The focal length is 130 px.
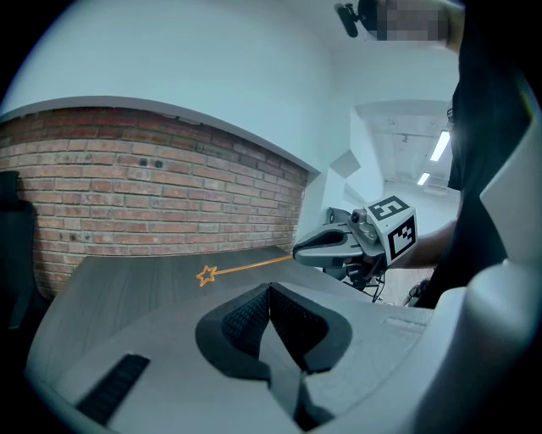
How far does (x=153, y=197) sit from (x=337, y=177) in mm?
1291

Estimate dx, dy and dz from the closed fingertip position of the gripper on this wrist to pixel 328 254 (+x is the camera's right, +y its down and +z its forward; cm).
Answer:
(7.5, 0.2, 6.4)

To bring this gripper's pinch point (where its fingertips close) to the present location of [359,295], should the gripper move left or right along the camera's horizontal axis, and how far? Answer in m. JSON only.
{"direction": "right", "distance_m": 0.415}

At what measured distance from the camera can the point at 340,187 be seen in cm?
112.4

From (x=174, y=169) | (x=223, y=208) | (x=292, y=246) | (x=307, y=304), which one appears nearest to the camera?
(x=307, y=304)

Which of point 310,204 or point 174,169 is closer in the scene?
point 174,169

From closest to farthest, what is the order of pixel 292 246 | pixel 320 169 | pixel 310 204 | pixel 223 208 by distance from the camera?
pixel 223 208 → pixel 320 169 → pixel 310 204 → pixel 292 246

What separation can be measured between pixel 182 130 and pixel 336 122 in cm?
107.9

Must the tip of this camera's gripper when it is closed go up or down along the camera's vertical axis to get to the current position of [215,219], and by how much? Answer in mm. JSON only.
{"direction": "up", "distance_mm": 40}

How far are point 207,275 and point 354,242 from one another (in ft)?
1.790

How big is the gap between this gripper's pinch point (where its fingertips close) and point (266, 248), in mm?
794

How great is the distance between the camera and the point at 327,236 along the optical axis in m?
0.217

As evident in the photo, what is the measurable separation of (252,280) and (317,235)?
1.389 ft

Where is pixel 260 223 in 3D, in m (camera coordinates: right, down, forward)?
(-0.074, 0.045, 0.855)

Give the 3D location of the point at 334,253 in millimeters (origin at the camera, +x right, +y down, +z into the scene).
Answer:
(91, 53, 171)

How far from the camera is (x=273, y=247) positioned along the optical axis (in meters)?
0.928

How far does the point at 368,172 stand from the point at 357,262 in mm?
2613

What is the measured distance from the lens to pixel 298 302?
7.4 cm

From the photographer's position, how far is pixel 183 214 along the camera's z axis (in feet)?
1.788

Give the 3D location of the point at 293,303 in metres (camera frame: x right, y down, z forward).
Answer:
(0.015, 0.058, 0.075)

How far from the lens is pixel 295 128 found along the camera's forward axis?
694 millimetres

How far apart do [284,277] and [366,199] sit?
235.2 centimetres

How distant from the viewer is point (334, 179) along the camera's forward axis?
102.2 centimetres

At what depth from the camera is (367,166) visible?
1841mm

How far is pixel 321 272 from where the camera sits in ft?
2.219

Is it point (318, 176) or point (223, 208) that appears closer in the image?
point (223, 208)

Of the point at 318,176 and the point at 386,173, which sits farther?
the point at 386,173
